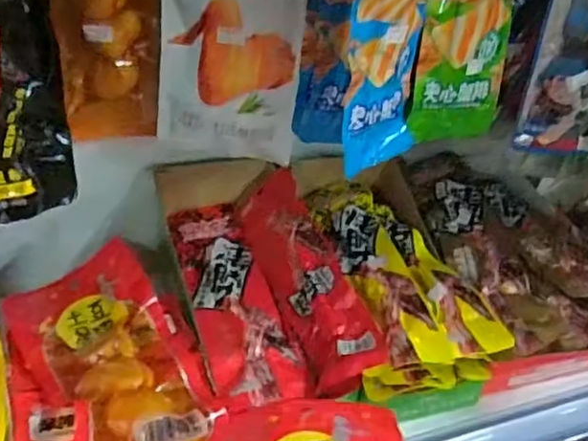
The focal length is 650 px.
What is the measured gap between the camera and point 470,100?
1.741ft

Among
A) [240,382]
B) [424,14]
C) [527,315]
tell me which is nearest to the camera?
[424,14]

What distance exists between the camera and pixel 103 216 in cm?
69.7

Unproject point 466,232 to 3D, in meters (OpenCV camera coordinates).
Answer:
(0.178, 0.013, 0.664)

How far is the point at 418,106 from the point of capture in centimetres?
51.5

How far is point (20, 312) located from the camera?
564 millimetres

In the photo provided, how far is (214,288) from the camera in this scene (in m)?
0.603

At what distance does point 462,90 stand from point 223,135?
20.0 centimetres

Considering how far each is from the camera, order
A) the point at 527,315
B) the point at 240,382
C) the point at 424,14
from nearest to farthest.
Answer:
1. the point at 424,14
2. the point at 240,382
3. the point at 527,315

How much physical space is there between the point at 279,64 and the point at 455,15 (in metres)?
0.139

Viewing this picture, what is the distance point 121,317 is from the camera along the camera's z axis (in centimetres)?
54.5

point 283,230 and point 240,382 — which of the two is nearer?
point 240,382

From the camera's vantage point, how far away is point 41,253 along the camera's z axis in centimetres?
68.2

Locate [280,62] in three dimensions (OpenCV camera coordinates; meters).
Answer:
(-0.011, -0.124, 0.510)

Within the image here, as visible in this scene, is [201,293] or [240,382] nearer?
[240,382]

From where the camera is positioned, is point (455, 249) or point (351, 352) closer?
point (351, 352)

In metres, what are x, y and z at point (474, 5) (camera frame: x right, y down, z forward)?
(0.135, -0.162, 0.481)

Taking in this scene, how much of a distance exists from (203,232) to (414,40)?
0.294 m

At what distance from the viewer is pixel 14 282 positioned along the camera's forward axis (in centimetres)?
68.6

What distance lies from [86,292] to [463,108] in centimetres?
35.7

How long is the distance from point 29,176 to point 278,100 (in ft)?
0.677

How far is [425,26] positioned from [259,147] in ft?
0.556

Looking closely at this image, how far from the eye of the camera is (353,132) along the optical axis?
1.545 feet
